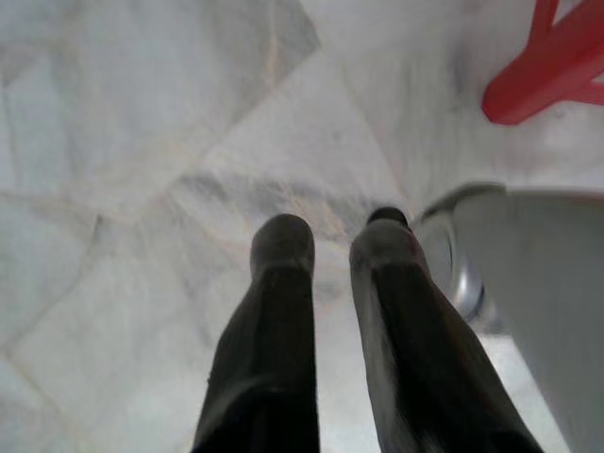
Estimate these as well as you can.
Estimate the camera's range to pixel (206, 84). Measure in inches.
Around 25.3 inches.

What's the camera depth reading for pixel (318, 118), in inches?
Around 24.9 inches.

the depth at pixel (260, 156), in inches?
Around 25.1 inches.

